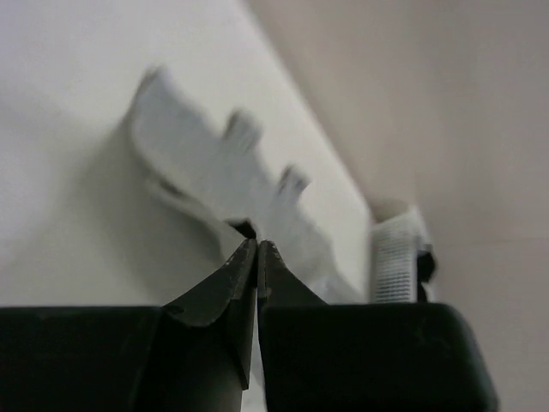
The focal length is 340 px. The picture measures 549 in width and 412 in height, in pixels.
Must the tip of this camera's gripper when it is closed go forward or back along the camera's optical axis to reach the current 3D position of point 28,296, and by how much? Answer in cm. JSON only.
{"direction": "forward", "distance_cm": 8.6}

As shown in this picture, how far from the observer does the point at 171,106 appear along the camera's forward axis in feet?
1.224

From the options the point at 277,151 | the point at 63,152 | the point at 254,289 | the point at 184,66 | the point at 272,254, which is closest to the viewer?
the point at 254,289

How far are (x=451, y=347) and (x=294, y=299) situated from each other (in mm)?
52

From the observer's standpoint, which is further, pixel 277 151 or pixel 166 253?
pixel 277 151

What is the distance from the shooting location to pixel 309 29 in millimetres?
553

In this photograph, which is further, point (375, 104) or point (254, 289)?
point (375, 104)

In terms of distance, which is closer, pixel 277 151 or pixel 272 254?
pixel 272 254

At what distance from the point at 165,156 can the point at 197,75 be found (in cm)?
13.8

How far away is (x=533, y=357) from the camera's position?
2.455ft

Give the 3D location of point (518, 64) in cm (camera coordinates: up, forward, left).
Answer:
(23.0, 52.0, -39.4)

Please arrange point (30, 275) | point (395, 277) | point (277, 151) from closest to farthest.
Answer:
point (30, 275) < point (277, 151) < point (395, 277)

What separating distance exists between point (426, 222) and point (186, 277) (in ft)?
2.545

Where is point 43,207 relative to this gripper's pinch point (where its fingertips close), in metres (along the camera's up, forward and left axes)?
(0.019, 0.103, 0.167)

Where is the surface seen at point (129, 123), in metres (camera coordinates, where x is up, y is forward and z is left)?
(0.086, 0.328, 0.136)

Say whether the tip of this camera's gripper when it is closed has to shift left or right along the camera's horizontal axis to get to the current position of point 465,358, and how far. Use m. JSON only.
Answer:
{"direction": "right", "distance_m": 0.023}

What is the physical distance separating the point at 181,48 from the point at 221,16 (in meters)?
0.123

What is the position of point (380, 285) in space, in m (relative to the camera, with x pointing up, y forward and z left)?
(-0.178, 0.796, -0.268)

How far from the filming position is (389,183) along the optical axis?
82.6 centimetres

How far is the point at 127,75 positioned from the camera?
13.15 inches

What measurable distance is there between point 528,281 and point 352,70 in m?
0.702

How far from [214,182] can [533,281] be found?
0.870 m

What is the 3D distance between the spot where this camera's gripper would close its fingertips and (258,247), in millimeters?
18

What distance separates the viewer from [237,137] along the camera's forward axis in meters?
0.458

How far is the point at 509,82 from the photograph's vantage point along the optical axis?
21.52 inches

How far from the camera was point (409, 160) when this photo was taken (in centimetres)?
74.4

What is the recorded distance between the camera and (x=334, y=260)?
68.3cm
